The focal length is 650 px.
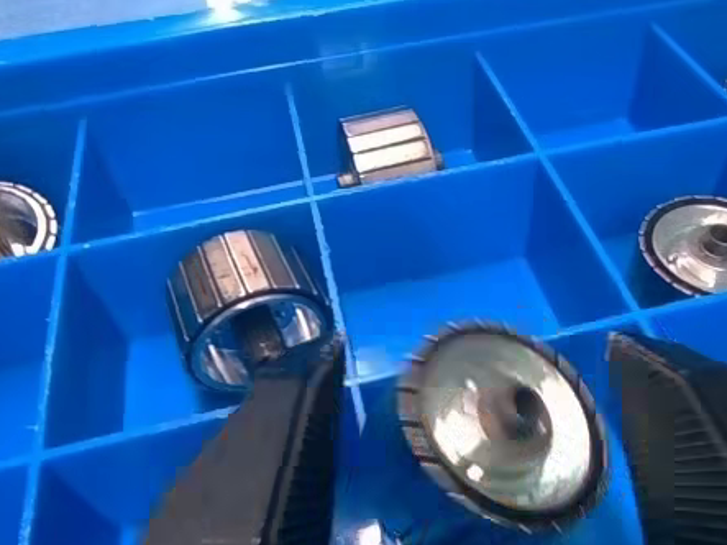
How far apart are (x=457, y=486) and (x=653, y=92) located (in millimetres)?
140

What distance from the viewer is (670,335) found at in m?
0.128

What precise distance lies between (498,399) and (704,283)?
0.073 metres

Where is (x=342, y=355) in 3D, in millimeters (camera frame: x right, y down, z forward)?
(-3, 12, 96)

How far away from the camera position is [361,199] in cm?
14.6

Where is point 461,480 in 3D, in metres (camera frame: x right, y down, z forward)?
(0.014, 0.029, 0.089)

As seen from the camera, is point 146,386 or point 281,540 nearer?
point 281,540

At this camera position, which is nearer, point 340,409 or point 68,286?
point 340,409

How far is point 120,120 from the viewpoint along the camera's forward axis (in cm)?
16.1

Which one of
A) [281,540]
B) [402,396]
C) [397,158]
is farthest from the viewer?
[397,158]

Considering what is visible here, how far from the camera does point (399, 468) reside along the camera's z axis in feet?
0.317

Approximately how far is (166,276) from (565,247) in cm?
9.0

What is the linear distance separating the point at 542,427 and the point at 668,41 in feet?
0.416

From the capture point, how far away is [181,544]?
6.2 centimetres

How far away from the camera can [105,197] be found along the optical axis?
0.539 feet

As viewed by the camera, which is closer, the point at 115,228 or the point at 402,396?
the point at 402,396

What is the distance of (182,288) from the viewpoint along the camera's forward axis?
139mm

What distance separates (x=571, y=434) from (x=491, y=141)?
10.1 cm

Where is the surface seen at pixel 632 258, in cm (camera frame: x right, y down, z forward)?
(6.7, -0.3, 15.8)

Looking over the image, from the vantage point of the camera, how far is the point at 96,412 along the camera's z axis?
0.136 metres

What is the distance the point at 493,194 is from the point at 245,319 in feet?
0.210

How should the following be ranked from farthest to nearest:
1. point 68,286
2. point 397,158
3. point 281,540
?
point 397,158, point 68,286, point 281,540

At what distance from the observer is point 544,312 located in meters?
0.163
